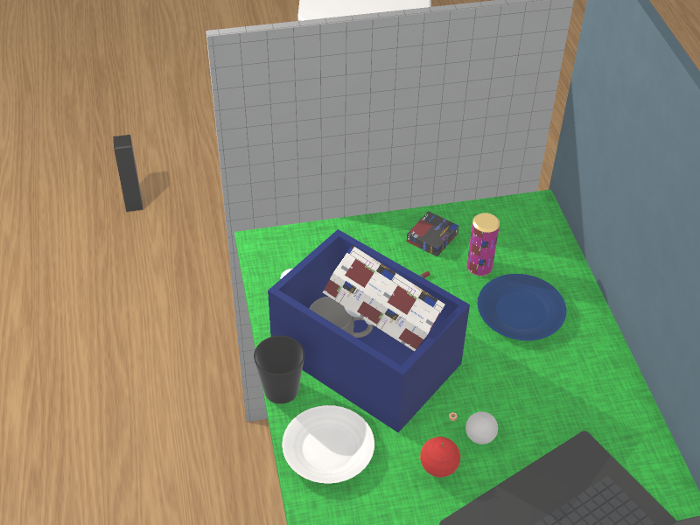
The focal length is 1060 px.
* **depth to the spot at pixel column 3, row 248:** 11.0ft.
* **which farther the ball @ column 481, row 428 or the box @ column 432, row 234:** The box.
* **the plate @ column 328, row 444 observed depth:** 6.1ft.
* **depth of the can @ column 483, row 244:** 6.8ft.
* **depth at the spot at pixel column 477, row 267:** 7.0ft.
